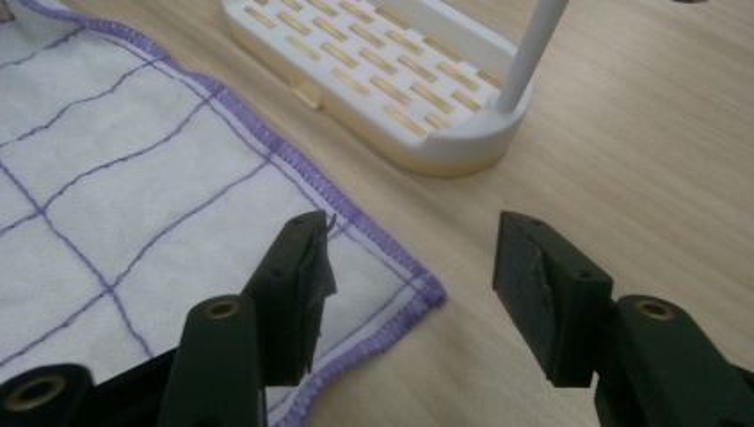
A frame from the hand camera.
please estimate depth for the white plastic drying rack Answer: 168 mm.
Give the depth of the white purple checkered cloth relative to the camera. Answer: 161 mm.
